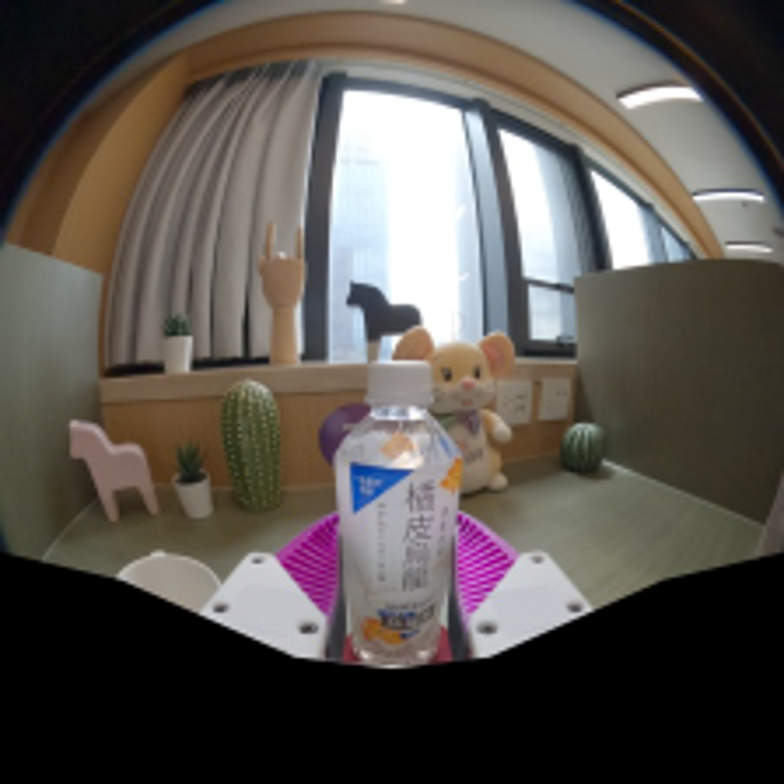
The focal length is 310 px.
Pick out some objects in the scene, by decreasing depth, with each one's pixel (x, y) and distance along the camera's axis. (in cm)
black horse figurine: [379, 316], 55.9 cm
wooden hand model: [281, 274], 51.8 cm
purple ball: [344, 418], 48.9 cm
round green cactus: [582, 446], 48.3 cm
mouse plush toy: [463, 372], 43.3 cm
small potted plant: [176, 327], 41.0 cm
tall green cactus: [250, 418], 37.1 cm
small potted plant: [190, 481], 35.4 cm
magenta plastic basket: [484, 558], 9.7 cm

